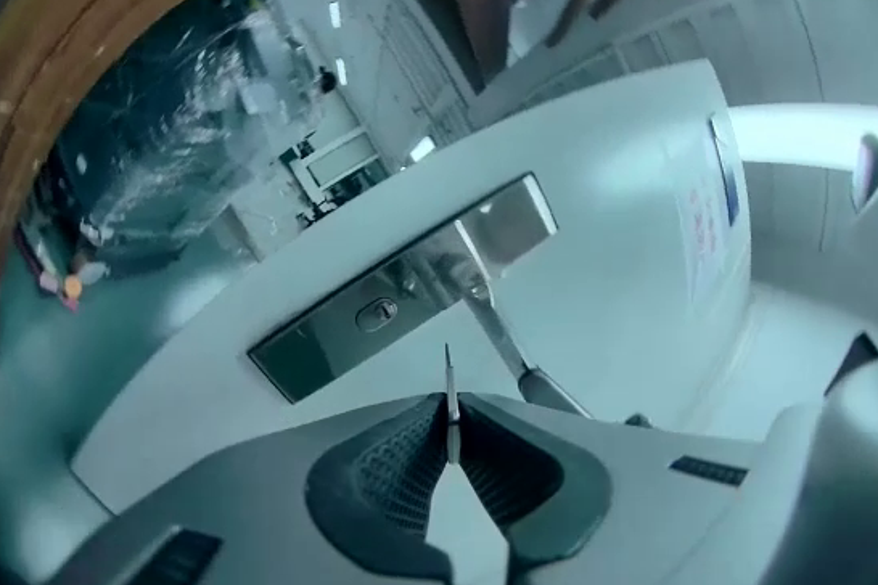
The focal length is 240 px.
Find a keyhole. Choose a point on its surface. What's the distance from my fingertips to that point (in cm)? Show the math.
Where the fingertips would meet: pixel (465, 390), depth ≈ 11.0 cm
Keyhole: pixel (378, 317), depth ≈ 21.9 cm
Ahead = object depth - fingertip depth = 21.9 - 11.0 = 10.9 cm
Right of the fingertips ≈ -7.3 cm
Down from the fingertips ≈ -1.7 cm
Straight-line distance = sqrt(ahead^2 + right^2 + down^2) = sqrt(10.9^2 + (-7.3)^2 + (-1.7)^2) = 13.2 cm
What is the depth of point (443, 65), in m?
1.737
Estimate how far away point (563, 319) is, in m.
0.297
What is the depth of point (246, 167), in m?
0.700
